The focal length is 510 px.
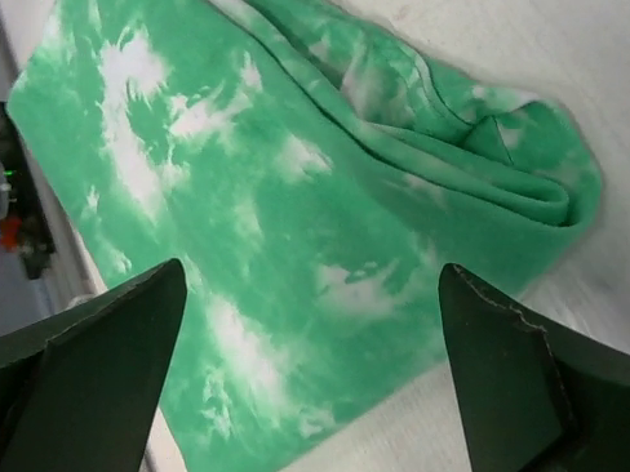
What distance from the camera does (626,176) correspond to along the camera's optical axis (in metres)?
0.16

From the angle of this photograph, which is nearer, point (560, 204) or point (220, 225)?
point (560, 204)

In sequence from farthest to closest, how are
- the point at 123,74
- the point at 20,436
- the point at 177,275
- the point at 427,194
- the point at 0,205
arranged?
the point at 0,205 → the point at 123,74 → the point at 427,194 → the point at 177,275 → the point at 20,436

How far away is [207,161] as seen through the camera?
257 mm

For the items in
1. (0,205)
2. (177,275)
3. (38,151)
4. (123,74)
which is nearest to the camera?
(177,275)

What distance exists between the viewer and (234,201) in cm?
25.4

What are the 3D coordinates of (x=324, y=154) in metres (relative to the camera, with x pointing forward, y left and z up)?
(0.211, -0.004, 0.034)

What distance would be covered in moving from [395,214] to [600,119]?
0.257ft

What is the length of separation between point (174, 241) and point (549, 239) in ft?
0.66

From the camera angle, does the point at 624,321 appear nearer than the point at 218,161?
Yes

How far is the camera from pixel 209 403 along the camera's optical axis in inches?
11.16

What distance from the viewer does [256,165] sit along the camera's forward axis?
0.783 feet

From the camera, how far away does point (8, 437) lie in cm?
7.2

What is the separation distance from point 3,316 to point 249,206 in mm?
493

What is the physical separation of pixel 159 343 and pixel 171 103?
0.17 m

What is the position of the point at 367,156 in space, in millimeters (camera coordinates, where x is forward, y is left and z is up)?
(194, -20, 31)

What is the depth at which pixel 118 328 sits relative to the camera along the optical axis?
0.11m

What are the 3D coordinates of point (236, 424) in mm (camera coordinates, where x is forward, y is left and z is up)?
(269, 41, -99)

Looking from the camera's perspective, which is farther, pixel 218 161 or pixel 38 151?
pixel 38 151

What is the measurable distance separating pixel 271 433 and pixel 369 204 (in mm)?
130

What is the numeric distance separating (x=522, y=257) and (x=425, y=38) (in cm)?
9.9

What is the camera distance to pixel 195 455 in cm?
29.3

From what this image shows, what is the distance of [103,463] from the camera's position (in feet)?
0.34
